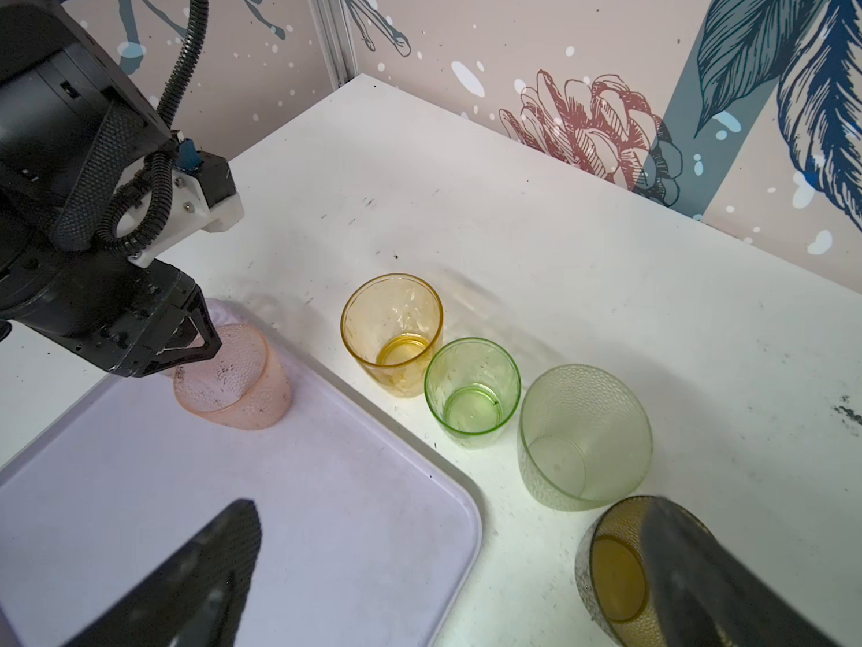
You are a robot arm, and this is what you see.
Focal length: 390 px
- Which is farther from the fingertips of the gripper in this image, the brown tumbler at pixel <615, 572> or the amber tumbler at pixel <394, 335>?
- The amber tumbler
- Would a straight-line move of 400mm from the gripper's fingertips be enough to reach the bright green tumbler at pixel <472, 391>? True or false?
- True
